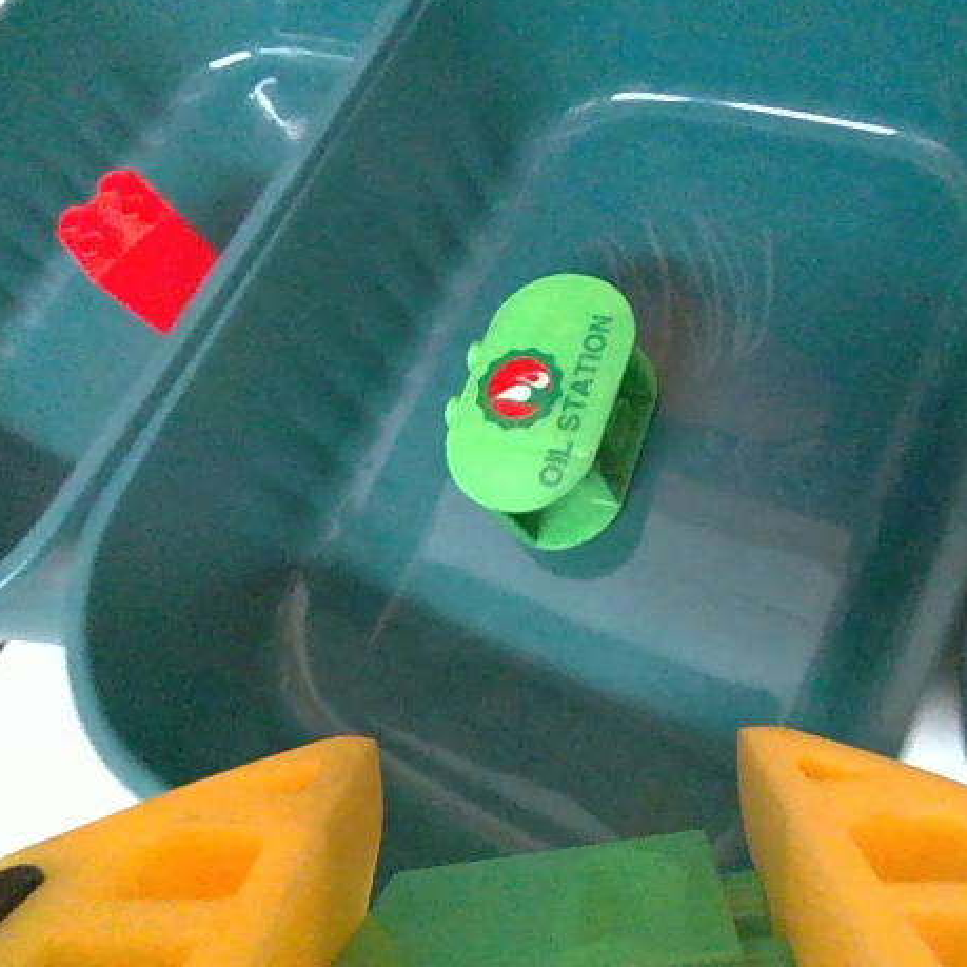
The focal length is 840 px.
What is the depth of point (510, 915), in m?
0.083
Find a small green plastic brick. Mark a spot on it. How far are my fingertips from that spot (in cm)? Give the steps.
Where the fingertips would meet: pixel (550, 777), depth ≈ 9.3 cm
Small green plastic brick: pixel (548, 418), depth ≈ 19.4 cm
Ahead = object depth − fingertip depth = 19.4 − 9.3 = 10.1 cm
Right of the fingertips ≈ 0.2 cm
Down from the fingertips ≈ -4.7 cm
Distance = √(ahead² + right² + down²) = √(10.1² + 0.2² + (-4.7)²) = 11.1 cm
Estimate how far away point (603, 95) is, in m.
0.256
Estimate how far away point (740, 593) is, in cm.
19.9
